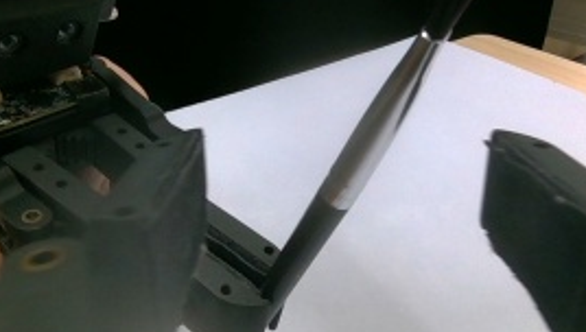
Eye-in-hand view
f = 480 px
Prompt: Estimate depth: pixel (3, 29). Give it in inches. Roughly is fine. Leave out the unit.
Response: 5

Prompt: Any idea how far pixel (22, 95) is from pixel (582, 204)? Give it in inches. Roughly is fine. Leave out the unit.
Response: 6

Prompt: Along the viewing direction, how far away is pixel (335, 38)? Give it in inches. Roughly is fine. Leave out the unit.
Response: 38

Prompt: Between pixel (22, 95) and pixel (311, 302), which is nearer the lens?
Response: pixel (22, 95)

